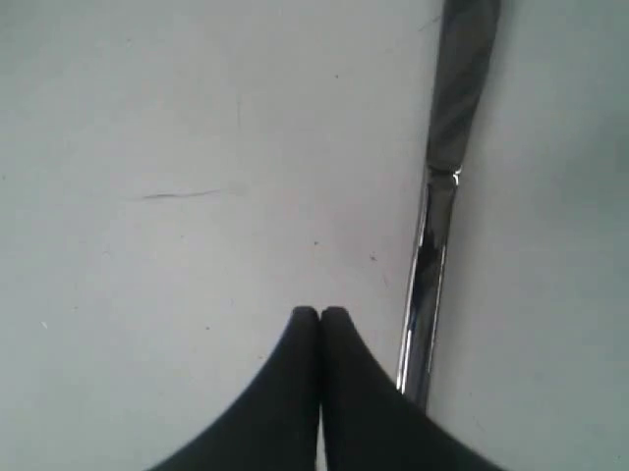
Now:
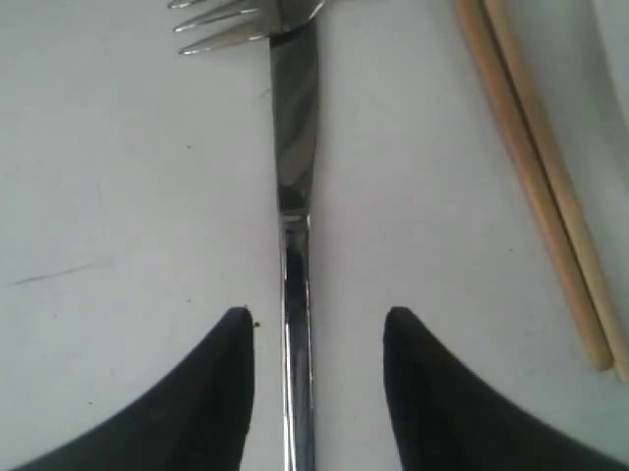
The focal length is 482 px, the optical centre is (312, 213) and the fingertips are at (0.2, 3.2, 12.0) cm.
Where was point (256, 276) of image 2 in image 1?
[389, 231]
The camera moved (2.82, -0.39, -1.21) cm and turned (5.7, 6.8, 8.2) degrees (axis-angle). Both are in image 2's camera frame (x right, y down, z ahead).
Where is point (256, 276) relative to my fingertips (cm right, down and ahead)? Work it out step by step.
Match in image 1: (389, 231)
Lens distortion: small
Corrected for the turn = (389, 231) rotated by (-5.7, -6.8, -8.2) degrees = (337, 272)
Shift in x = 337 − 256 = 81 px
Pixels from centre = 337 − 312 = 25 px
Depth = (focal length × move right − pixels from centre × move ahead) / shift = (482 × 2.82 − 25 × (-1.21)) / 81 = (1359.24 − (-30.25)) / 81 = 1389.49 / 81 = 17.2 cm
Right of the camera = (x − centre x) × depth / focal length = (256 − 312) × 17.2 / 482 = -2.0 cm
Down from the camera = (y − centre y) × depth / focal length = (276 − 213) × 17.2 / 482 = 2.2 cm
From the fingertips = (right, down, depth) − fingertips = (-2.0, 2.2, 17.2) − (0.2, 3.2, 12.0) = (-2.2, -1.0, 5.2) cm
Would closing now pinch that exact spot? no
